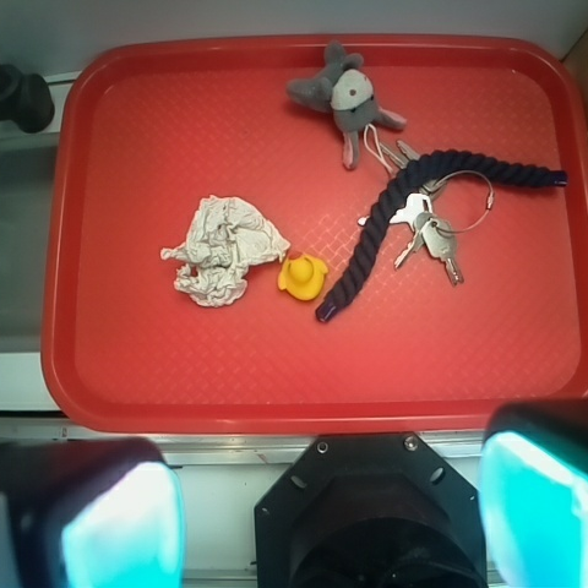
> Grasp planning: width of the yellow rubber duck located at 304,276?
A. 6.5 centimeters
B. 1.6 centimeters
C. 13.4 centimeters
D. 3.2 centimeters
D
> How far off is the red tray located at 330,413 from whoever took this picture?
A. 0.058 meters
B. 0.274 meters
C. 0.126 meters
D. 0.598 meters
B
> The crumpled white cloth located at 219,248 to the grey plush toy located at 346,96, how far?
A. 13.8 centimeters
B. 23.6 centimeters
A
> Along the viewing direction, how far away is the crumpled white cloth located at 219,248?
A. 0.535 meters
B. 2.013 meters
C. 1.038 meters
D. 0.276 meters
D
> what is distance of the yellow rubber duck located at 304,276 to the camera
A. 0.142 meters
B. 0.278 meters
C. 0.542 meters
B
